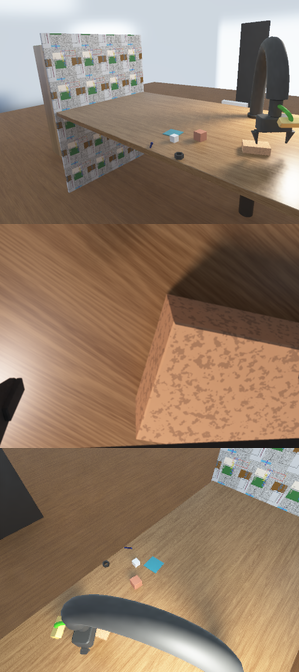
Along the viewing direction, how far away is the point at column 172, row 242? [cm] Leave out the unit.
Answer:
14.3
Tell me if the box located at column 230, row 376 is beyond 30 cm from the camera. (Y/N)
Answer:
N
What is the Euclidean distance between the point at column 292, row 327 and the box located at column 230, row 376? [cm] Leave out the unit.
Answer:
4.1
Distance of the point at column 103, row 270 from camera < 30 cm? (Y/N)
Answer:
Y
Check which of the point at column 200, row 319 and the point at column 36, row 321 is farther from the camera.
Answer:
point at column 36, row 321
What's the distance to the point at column 194, row 369 from the camera position? [cm] Leave out the unit.
Answer:
13.8
Need depth of the point at column 50, row 344 from the camera. [cm] Leave out the unit.
Answer:
16.4
